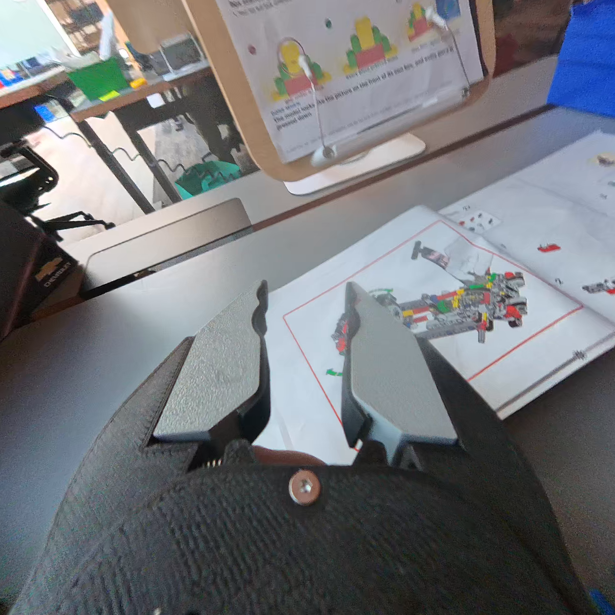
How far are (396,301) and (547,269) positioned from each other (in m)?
0.14

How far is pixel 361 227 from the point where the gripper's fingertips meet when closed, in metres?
0.20

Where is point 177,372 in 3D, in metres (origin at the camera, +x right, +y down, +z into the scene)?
(-0.040, 0.020, 0.079)

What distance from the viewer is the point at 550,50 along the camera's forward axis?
7.188ft

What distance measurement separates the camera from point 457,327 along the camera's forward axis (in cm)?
19.6

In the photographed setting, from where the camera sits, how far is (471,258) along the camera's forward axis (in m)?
0.23

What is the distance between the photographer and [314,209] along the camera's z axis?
14.19 inches

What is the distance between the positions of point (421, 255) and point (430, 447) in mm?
219

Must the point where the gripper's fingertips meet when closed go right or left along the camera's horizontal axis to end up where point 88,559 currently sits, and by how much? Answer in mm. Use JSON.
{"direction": "left", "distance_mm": 35}

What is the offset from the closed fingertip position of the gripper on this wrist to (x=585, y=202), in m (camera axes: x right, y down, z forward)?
(0.282, -0.091, 0.110)

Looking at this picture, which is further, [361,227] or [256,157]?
[361,227]

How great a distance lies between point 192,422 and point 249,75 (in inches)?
12.90

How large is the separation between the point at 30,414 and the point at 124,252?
0.784 feet

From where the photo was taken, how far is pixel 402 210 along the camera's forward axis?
320 mm

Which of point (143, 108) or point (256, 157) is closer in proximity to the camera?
point (256, 157)

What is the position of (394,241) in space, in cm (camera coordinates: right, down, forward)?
(8.9, -6.8, 26.5)

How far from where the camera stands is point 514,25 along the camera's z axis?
2.64 meters

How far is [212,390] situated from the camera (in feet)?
0.24

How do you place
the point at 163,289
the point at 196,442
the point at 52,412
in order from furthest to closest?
the point at 163,289, the point at 52,412, the point at 196,442

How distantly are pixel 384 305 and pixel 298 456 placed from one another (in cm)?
14.2

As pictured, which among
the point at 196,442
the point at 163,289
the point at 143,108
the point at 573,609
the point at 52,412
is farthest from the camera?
the point at 143,108

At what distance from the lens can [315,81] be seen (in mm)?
278

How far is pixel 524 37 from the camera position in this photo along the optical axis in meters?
2.44

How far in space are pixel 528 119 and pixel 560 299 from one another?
1.237 ft

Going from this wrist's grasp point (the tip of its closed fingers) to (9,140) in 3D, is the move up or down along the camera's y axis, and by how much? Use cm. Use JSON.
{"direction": "up", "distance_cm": 71.2}

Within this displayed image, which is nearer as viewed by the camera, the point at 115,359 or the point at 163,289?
the point at 115,359

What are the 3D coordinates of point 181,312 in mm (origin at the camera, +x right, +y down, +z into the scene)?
(-143, 6, 292)
